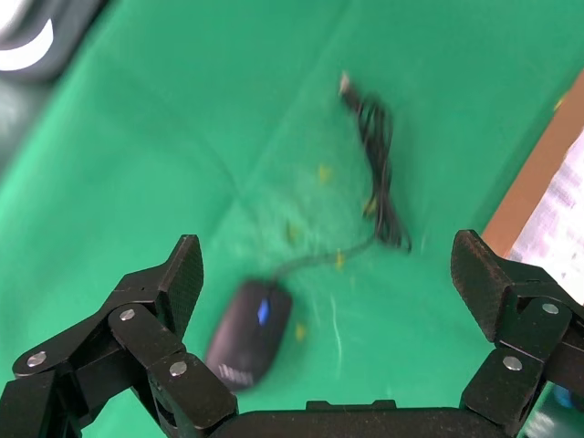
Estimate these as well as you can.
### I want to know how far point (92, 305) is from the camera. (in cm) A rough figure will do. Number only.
31

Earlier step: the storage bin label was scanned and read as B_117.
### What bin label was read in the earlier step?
B_117

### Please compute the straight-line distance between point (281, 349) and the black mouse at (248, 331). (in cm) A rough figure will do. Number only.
5

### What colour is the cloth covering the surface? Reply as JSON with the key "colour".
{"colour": "green"}

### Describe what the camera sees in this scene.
A wired computer mouse lies on a green cloth, with its cord bundled up above it. Two black gripper fingers reach in from the bottom corners. Other items are only partly in view at the edges, including a brown-edged object on the right and a black and white object at the top left.

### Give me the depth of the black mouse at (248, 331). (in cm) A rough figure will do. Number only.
33

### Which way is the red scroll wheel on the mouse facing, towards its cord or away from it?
The wheel is blue, not red; it's at the cord end.

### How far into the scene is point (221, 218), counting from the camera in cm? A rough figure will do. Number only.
32

